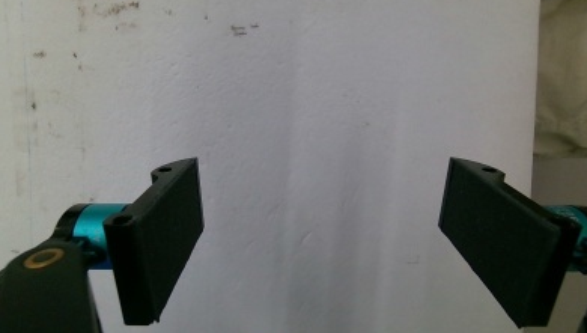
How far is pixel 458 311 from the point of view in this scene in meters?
0.179

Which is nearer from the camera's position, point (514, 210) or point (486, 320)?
point (514, 210)

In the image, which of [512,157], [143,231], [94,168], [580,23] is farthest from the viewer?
[580,23]

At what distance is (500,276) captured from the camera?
0.258 ft

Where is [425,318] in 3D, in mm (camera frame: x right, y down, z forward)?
(74, 85, 181)

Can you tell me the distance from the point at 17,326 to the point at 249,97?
154 mm

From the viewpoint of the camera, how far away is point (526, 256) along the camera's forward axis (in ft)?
0.233

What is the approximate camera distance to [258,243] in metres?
0.189

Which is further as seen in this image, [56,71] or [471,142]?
[56,71]

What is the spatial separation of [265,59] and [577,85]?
26.6cm

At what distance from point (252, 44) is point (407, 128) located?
3.93 inches

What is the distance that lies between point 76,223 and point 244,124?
120 mm

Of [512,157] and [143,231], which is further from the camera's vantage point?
[512,157]

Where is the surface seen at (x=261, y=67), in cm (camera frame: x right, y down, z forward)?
(-1.9, -5.7, 18.7)

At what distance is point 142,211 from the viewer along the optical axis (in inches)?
2.83

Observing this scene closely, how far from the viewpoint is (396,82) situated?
18.0 cm

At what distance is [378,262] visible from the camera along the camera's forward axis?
18.3cm

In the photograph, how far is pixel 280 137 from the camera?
187 millimetres

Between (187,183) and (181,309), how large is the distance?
0.131m

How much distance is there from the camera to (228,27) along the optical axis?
7.42 inches

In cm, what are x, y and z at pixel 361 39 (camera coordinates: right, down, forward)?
(3.8, -7.0, 18.2)

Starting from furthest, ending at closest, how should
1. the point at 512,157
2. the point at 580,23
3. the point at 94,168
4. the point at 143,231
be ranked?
the point at 580,23, the point at 94,168, the point at 512,157, the point at 143,231

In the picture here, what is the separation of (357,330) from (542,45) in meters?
0.274
